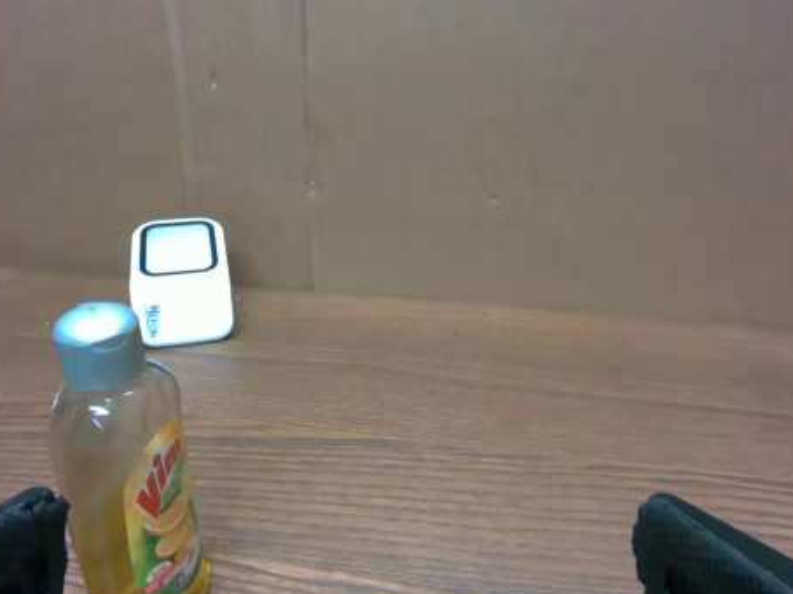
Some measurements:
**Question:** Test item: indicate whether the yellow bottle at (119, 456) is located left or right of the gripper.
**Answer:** left

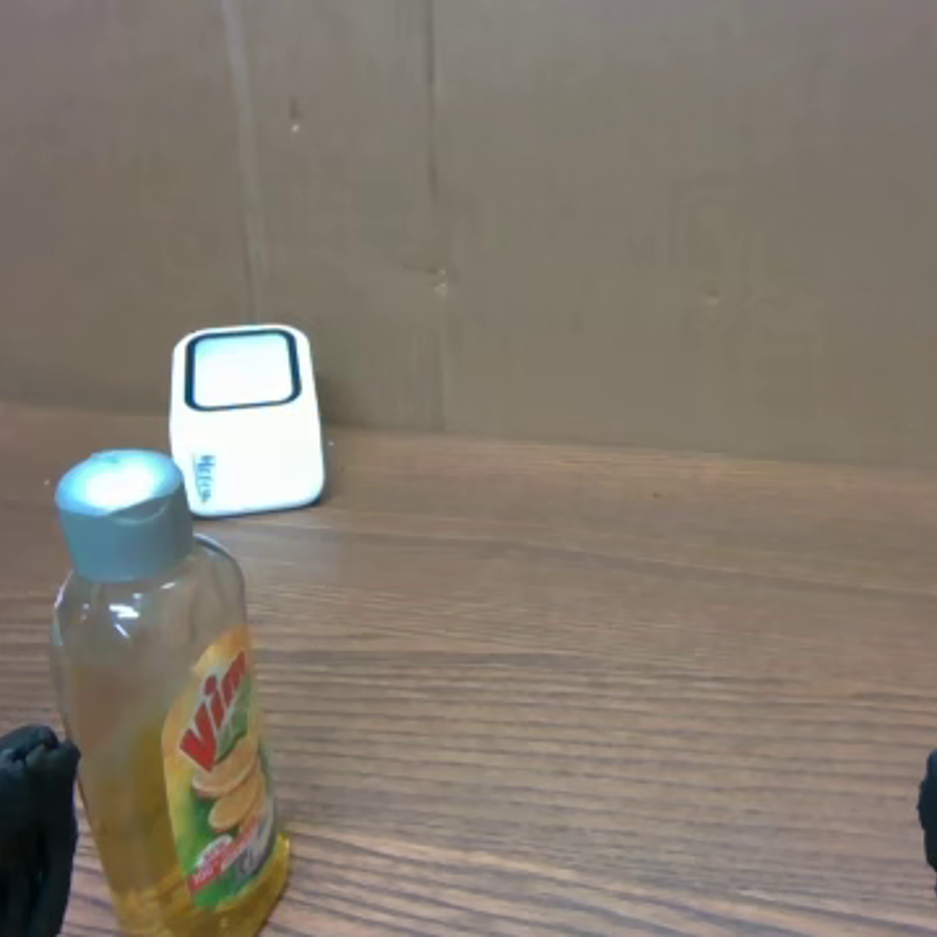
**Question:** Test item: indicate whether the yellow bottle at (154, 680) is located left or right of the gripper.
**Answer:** left

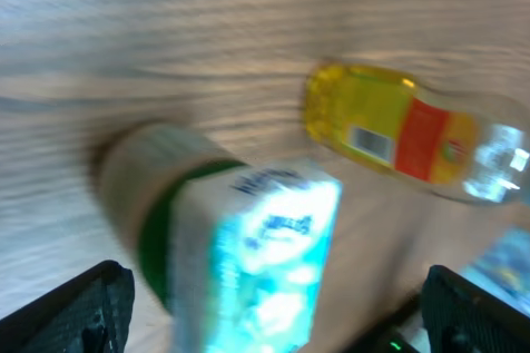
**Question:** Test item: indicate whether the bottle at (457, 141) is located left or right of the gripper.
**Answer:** right

